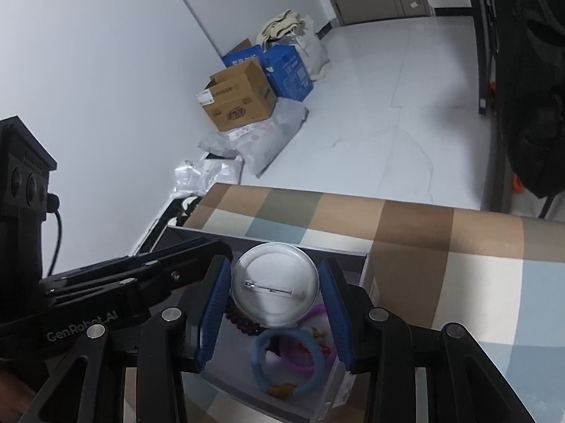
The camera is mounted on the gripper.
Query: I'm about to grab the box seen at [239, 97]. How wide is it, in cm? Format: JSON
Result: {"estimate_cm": 29.0}
